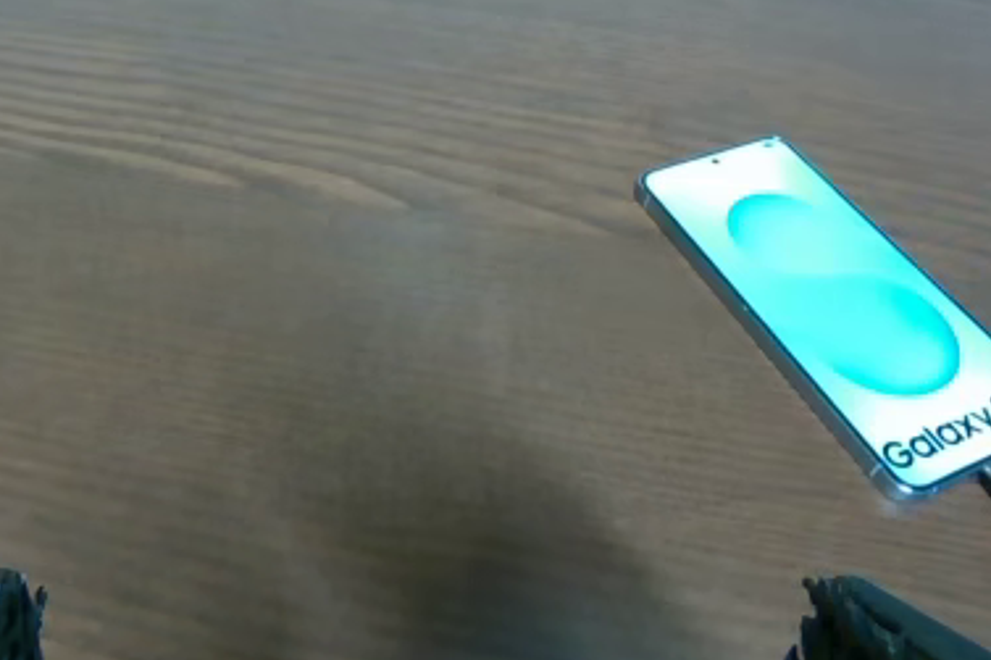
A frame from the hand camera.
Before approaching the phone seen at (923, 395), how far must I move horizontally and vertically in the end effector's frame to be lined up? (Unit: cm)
15.5 centimeters to the right, 6.2 centimeters down
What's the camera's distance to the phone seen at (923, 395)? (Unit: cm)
Approx. 26.0 centimeters
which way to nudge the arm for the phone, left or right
Right
